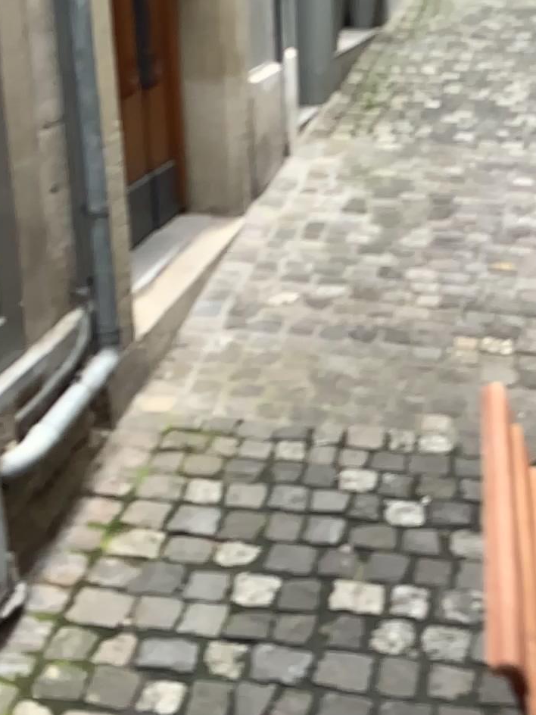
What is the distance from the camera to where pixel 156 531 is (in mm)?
2512

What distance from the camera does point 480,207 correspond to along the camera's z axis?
440 cm

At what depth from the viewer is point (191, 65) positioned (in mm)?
4038

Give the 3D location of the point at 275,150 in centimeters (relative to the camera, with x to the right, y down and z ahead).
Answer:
(3, -79, 454)

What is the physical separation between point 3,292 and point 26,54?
0.48 metres

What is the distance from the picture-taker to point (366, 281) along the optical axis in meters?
3.75

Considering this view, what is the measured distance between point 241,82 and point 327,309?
3.48 ft

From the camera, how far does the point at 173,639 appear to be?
2209 millimetres

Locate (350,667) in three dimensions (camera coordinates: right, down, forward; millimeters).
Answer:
(146, 552, 2127)

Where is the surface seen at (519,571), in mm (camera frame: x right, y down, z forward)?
(235, 199, 1098)

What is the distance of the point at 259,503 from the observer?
2.61 meters

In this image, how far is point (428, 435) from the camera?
9.36ft

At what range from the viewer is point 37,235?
245cm

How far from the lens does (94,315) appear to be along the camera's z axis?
9.02ft
